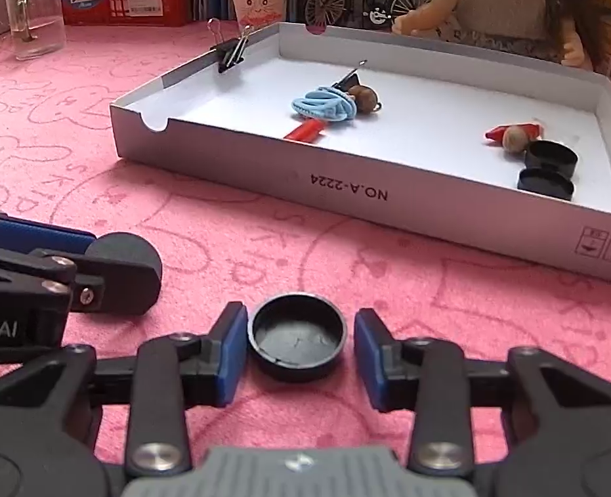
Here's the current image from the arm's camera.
Say how far the surface at (406, 430) is from the surface at (602, 280). (Unit: inches) Leave out the unit.
Answer: 4.9
am i right that the surface at (406, 430) is further from camera than the surface at (418, 206)
Answer: No.
Can you tell me which is farther away, the surface at (210, 387) or the surface at (491, 4)?
Answer: surface at (491, 4)
Depth to the surface at (602, 280), please. (Unit: inches) Leave out the unit.
Answer: 7.8
Between the surface at (418, 206) and the surface at (460, 206), how far is it (inches)? Leave out the unit.
Answer: 0.8
camera distance: the surface at (460, 206) less than the surface at (54, 402)?
Answer: No.
What is the direct line distance between the surface at (210, 387) and the surface at (54, 402) (inches)? Leave out the unit.
Answer: 1.5
